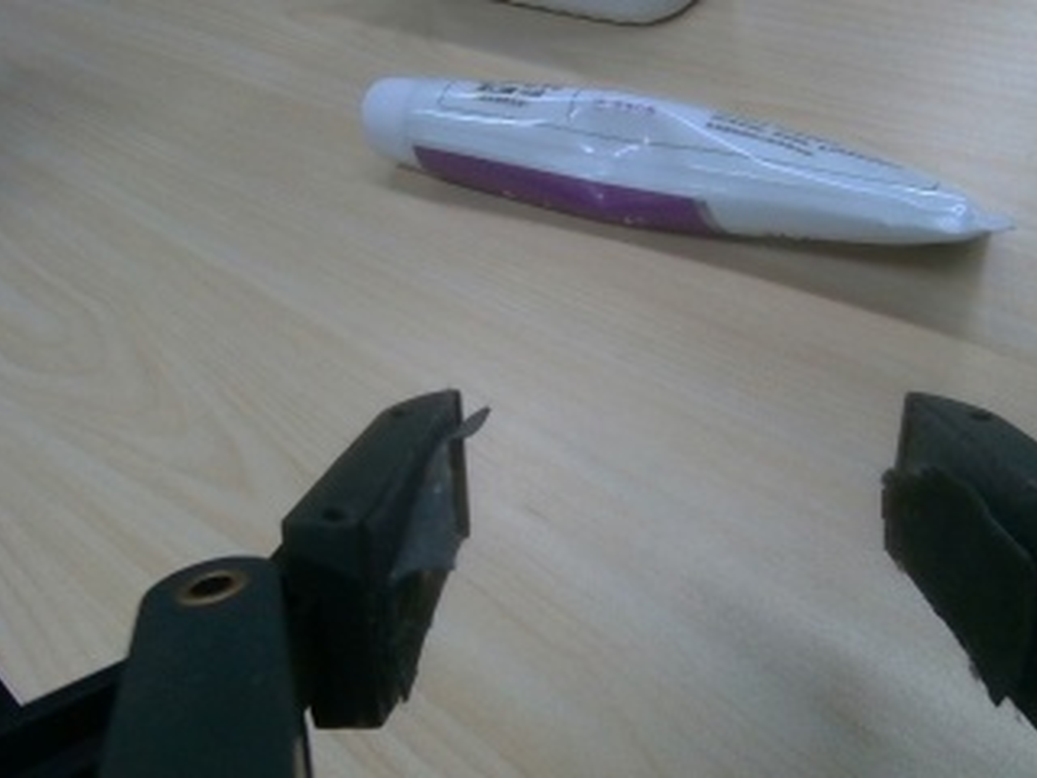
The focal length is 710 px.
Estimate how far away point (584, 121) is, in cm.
20.7
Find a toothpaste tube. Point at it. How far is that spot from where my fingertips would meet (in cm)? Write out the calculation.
Where the fingertips would meet: at (670, 429), depth ≈ 11.2 cm
Toothpaste tube: at (623, 157), depth ≈ 20.2 cm
Ahead = object depth - fingertip depth = 20.2 - 11.2 = 9.0 cm
Right of the fingertips ≈ -0.6 cm
Down from the fingertips ≈ -7.3 cm
Total distance = √(ahead² + right² + down²) = √(9.0² + (-0.6)² + (-7.3)²) = 11.6 cm
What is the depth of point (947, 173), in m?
0.210
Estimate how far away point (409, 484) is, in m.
0.077
